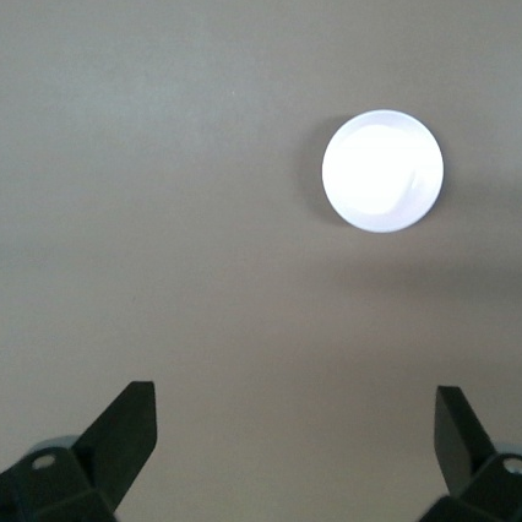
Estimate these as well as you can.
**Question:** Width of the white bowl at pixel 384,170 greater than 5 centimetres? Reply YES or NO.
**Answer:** YES.

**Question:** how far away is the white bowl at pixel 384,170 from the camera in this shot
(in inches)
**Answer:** 20.0 inches.

